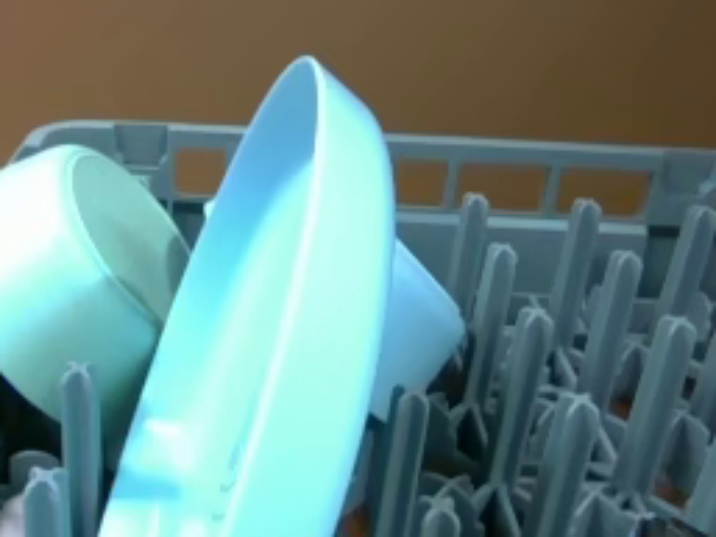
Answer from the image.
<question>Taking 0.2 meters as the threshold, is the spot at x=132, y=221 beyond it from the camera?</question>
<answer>Yes</answer>
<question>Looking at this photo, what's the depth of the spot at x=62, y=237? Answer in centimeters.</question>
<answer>30.7 centimeters</answer>
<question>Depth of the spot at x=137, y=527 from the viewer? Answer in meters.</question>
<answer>0.293 meters</answer>
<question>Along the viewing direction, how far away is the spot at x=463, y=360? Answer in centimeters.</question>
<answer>42.6 centimeters</answer>
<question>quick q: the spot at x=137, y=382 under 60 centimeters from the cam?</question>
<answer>Yes</answer>
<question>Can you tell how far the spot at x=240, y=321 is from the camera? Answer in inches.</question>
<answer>11.7 inches</answer>
